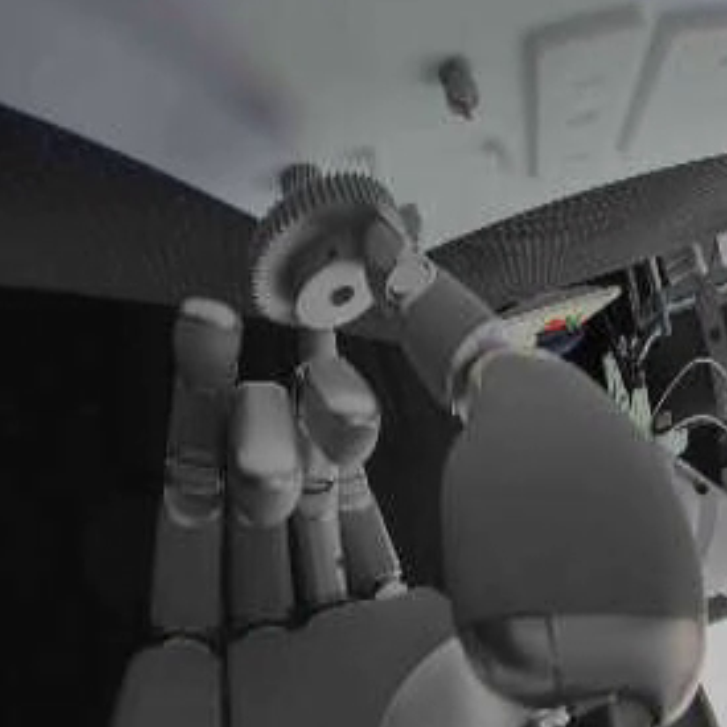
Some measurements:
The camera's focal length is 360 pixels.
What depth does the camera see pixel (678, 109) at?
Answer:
5.5 inches
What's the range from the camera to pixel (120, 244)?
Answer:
7.3 inches
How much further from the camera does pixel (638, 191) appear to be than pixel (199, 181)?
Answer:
3.7 inches
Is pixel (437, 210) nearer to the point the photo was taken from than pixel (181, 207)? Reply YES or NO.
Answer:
NO
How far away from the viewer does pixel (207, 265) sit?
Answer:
9.7 inches
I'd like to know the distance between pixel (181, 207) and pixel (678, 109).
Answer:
11.4 inches
